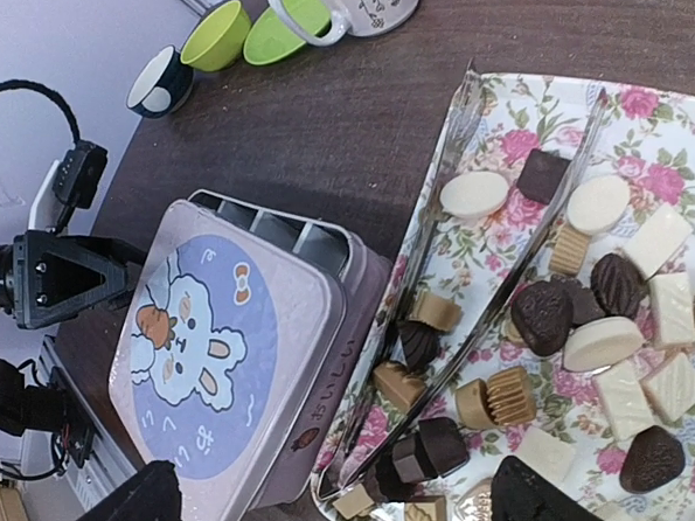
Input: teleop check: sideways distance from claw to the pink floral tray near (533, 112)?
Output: 12.9 cm to the right.
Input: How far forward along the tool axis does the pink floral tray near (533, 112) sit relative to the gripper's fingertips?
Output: The pink floral tray near (533, 112): 17.6 cm.
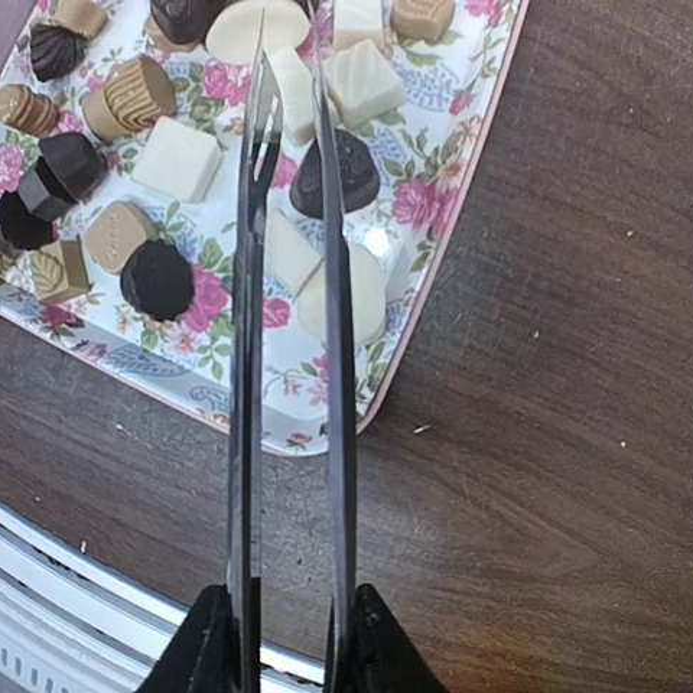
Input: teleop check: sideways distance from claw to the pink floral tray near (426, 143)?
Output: 5.2 cm to the right.
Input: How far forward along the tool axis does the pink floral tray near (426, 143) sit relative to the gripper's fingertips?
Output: The pink floral tray near (426, 143): 12.1 cm.
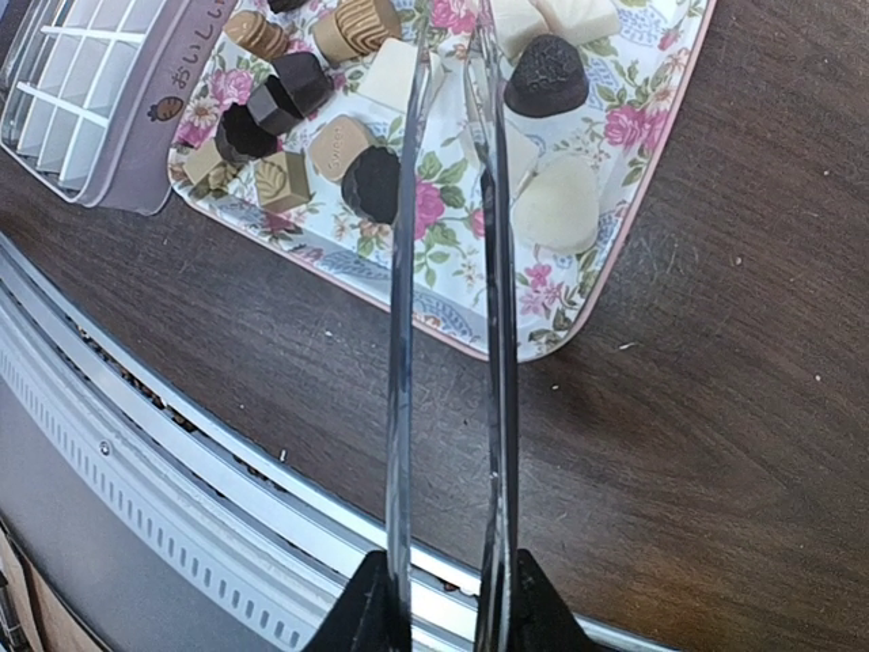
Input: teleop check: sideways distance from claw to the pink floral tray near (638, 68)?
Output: 7.6 cm to the right.
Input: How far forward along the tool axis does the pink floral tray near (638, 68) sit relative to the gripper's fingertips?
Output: The pink floral tray near (638, 68): 11.8 cm.
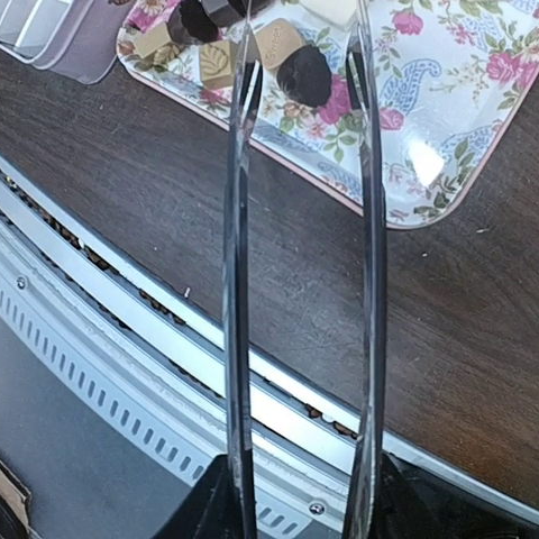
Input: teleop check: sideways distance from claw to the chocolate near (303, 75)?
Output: 0.2 cm to the right.
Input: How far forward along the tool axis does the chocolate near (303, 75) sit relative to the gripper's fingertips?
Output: The chocolate near (303, 75): 11.8 cm.
